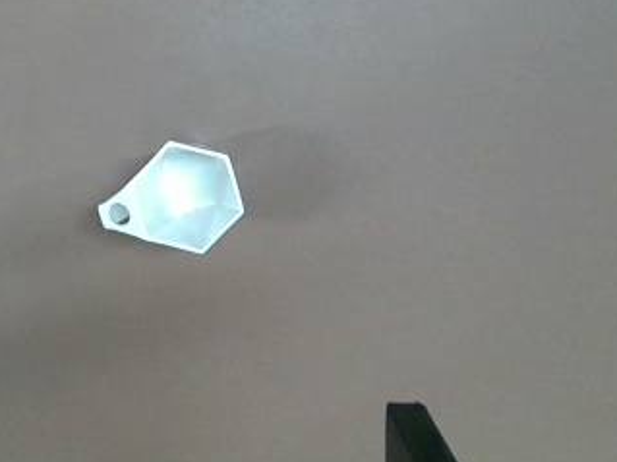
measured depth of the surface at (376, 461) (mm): 714
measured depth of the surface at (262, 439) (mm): 700
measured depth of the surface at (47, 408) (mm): 674
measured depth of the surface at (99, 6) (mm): 609
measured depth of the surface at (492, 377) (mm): 709
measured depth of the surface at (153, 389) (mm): 680
